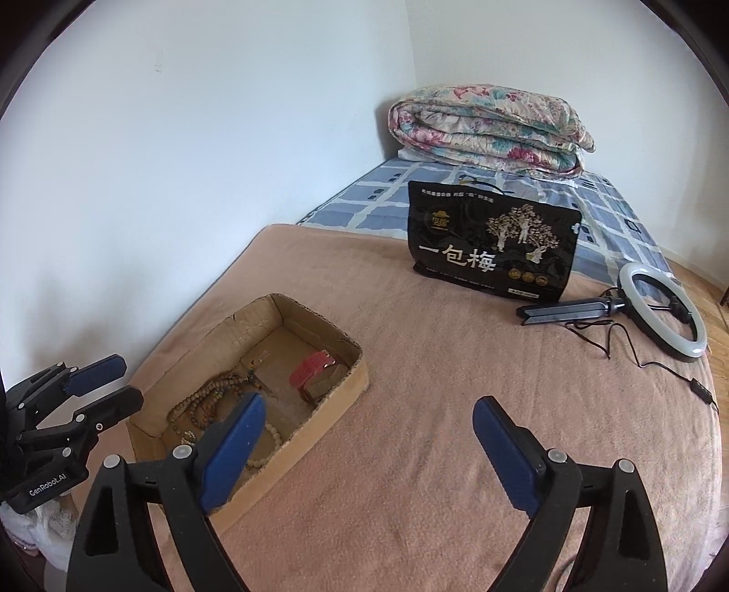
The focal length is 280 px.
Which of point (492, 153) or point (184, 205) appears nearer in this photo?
point (184, 205)

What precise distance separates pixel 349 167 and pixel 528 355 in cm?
77.2

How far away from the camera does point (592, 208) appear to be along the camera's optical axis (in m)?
0.619

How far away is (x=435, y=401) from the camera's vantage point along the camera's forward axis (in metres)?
0.286

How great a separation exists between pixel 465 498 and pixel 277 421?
210 millimetres

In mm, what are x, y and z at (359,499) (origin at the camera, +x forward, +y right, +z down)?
(222, -6, 171)

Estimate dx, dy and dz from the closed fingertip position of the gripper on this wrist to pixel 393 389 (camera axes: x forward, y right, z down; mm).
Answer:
(175, 29, 44)

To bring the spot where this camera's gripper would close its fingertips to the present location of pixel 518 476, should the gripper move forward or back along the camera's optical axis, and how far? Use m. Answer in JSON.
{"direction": "back", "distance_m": 0.061}

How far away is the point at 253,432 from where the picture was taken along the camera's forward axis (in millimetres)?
95

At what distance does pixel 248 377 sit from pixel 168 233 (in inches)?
11.73

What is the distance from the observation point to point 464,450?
243 millimetres

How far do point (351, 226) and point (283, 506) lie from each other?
544 millimetres

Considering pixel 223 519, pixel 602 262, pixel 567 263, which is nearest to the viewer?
pixel 223 519

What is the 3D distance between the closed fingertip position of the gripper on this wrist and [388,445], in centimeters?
16.0

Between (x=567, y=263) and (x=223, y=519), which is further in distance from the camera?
(x=567, y=263)

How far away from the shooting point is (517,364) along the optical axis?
0.301 metres

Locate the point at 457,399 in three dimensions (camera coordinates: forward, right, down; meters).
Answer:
(0.283, 0.098, 0.090)

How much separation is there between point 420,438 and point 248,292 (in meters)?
0.364

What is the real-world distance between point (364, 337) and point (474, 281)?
0.180 meters

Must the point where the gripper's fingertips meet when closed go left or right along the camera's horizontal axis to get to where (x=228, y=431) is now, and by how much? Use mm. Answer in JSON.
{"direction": "left", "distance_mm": 48}

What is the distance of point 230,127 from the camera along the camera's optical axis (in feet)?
1.332

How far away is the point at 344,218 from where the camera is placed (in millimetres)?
635

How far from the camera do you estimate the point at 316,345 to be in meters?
0.346

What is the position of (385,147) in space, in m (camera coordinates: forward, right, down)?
(0.966, 0.076, -0.670)

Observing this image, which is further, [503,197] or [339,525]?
[503,197]

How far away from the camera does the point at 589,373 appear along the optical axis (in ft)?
0.886

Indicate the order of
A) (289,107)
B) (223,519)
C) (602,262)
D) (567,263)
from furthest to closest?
1. (289,107)
2. (602,262)
3. (567,263)
4. (223,519)
